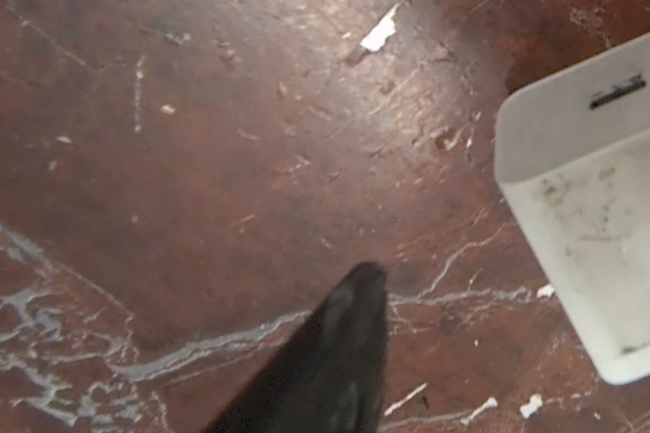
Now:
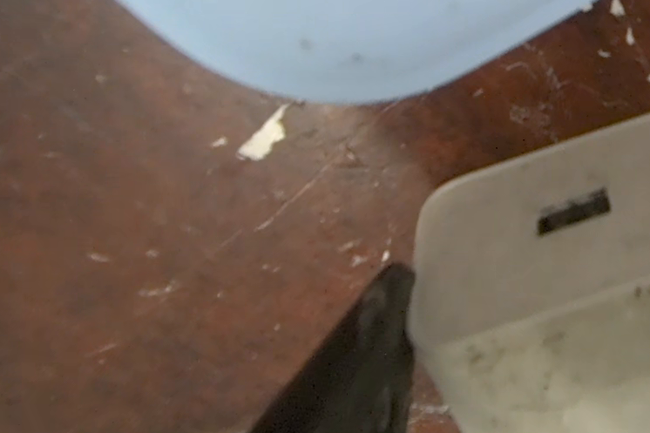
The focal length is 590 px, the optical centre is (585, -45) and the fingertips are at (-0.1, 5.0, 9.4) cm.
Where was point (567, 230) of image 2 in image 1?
[612, 102]
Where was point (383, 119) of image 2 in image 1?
[472, 18]
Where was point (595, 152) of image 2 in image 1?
[635, 51]
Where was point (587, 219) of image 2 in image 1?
[628, 93]
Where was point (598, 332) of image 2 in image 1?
[641, 167]
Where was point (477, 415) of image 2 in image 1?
[553, 245]
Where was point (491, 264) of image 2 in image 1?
[555, 131]
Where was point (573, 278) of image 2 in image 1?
[619, 127]
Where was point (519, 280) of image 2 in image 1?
[578, 135]
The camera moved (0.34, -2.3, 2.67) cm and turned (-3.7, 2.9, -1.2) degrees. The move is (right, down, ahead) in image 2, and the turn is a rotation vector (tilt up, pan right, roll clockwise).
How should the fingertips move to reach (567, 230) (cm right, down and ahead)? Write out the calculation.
In image 1: (612, 102)
Lens distortion: small
Without the rotation = (612, 102) rotated by (3.7, -2.9, 1.2) degrees = (579, 62)
Parallax in y = 62 - 230 = -168 px
Pixels from centre = 62 - (-45) = 107 px
Depth = (focal length × move down - pixels from centre × move ahead) / parallax = (590 × (-2.3) - 107 × 2.67) / (-168) = (-1357 - 285.69) / (-168) = -1642.69 / (-168) = 9.8 cm
Right of the camera ≈ -0.3 cm
Down from the camera ≈ 4.3 cm
Offset = (right, down, depth) - fingertips = (-0.3, 4.3, 9.8) - (-0.1, 5.0, 9.4) = (-0.2, -0.7, 0.4) cm
Is that point where the fingertips would close? maybe
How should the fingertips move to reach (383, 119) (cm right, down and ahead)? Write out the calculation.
In image 1: (472, 18)
Lens distortion: small
Without the rotation = (472, 18) rotated by (3.7, -2.9, 1.2) degrees = (440, -23)
Parallax in y = -23 - 119 = -142 px
Pixels from centre = -23 - (-45) = 22 px
Depth = (focal length × move down - pixels from centre × move ahead) / parallax = (590 × (-2.3) - 22 × 2.67) / (-142) = (-1357 - 58.74) / (-142) = -1415.74 / (-142) = 10.0 cm
Right of the camera ≈ -3.4 cm
Down from the camera ≈ 2.6 cm
Offset = (right, down, depth) - fingertips = (-3.4, 2.6, 10.0) - (-0.1, 5.0, 9.4) = (-3.3, -2.4, 0.6) cm
Is that point where the fingertips would close? no
